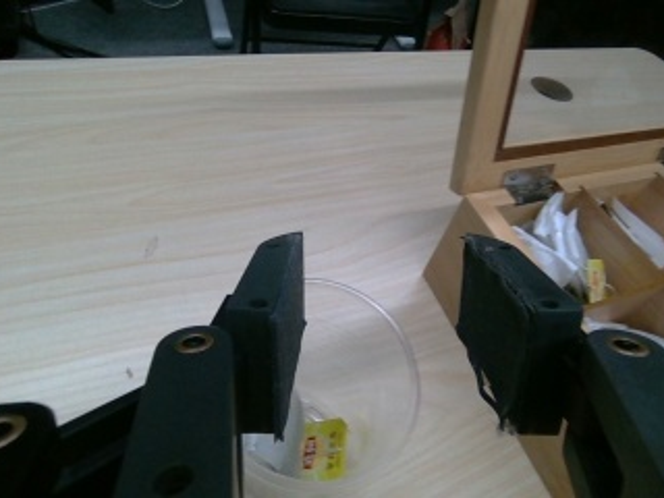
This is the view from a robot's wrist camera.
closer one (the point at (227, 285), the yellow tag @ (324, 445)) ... The yellow tag @ (324, 445).
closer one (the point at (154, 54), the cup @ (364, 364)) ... The cup @ (364, 364).
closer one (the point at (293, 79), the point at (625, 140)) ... The point at (625, 140).
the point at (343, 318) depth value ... 0.268 m.
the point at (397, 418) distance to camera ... 0.235 m.
